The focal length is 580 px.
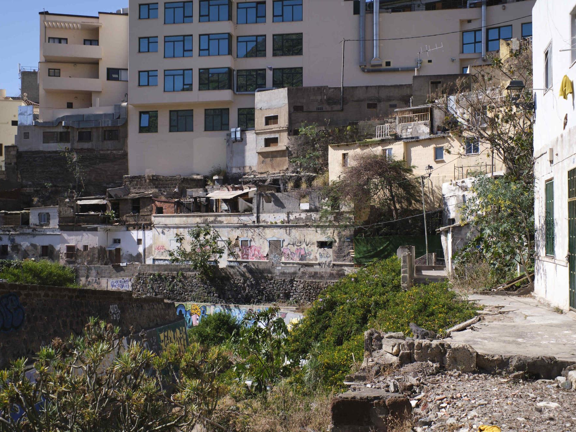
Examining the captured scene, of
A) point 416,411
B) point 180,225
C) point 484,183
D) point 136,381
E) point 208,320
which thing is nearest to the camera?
point 416,411

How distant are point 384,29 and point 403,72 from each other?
3.48 m

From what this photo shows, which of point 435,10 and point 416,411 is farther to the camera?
point 435,10

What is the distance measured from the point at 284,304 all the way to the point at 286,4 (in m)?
25.0

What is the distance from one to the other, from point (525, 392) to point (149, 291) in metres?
28.5

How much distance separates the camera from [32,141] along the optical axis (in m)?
46.7

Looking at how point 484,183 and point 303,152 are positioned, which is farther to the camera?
point 303,152

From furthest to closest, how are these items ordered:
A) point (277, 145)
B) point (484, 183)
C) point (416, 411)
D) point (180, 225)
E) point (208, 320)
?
point (277, 145)
point (180, 225)
point (208, 320)
point (484, 183)
point (416, 411)

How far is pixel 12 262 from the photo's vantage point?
35.9 metres

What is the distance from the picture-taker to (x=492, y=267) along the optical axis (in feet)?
46.5

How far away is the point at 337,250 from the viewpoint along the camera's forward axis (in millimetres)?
29683

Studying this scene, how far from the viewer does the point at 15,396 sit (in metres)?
6.86

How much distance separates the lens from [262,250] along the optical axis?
1237 inches

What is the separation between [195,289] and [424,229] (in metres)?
12.4

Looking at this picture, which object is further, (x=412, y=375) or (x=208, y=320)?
(x=208, y=320)

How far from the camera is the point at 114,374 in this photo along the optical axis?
7626 millimetres

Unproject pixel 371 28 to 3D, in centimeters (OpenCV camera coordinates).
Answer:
(612, -1368, 4224)

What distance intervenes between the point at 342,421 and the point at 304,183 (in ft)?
101

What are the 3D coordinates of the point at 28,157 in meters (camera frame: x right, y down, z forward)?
(-20.67, -4.65, 46.20)

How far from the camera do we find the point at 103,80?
48.5 m

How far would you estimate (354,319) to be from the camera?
44.8 ft

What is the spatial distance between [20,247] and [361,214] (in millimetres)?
22570

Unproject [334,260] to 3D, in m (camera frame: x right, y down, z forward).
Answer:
(2.37, 2.28, 29.57)
